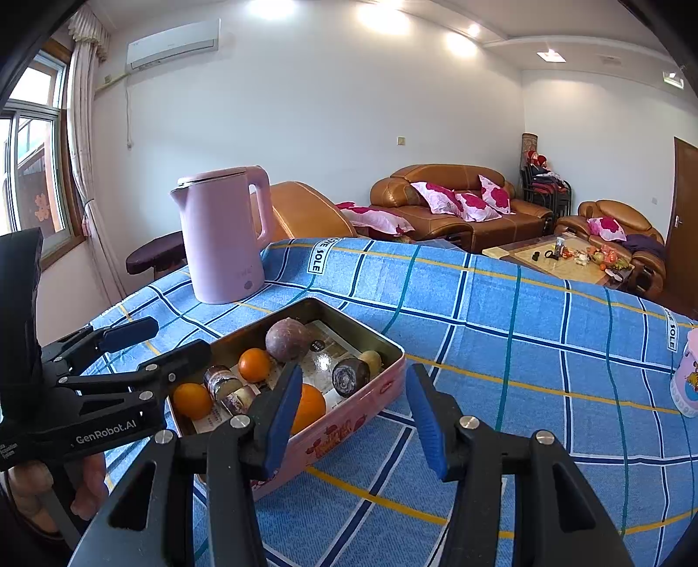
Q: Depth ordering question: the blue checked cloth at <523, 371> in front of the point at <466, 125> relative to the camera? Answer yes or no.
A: yes
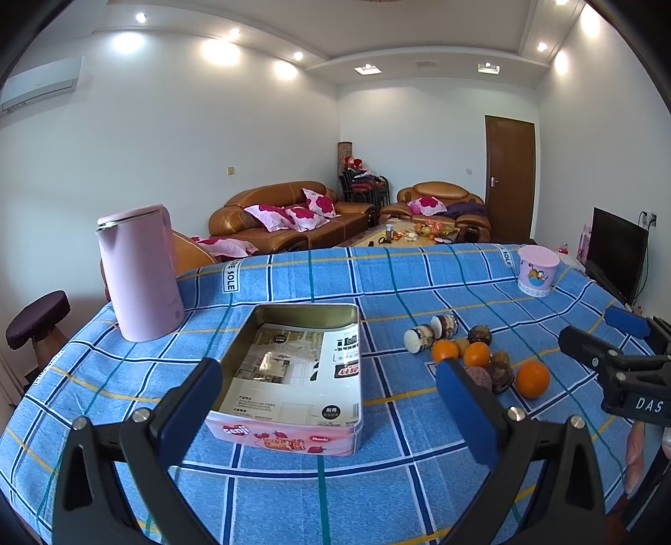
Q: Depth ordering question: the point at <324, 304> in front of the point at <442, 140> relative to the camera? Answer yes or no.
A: yes
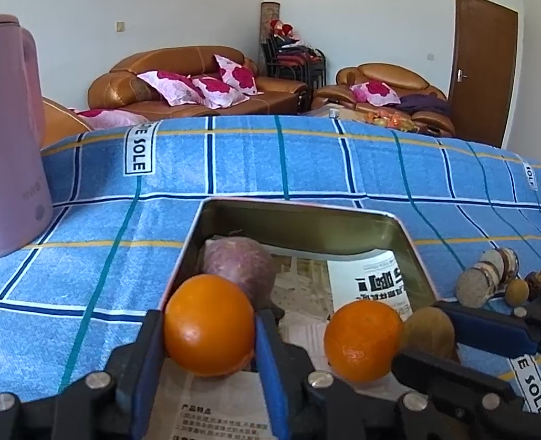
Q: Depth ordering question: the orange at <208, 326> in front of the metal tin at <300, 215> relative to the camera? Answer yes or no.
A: yes
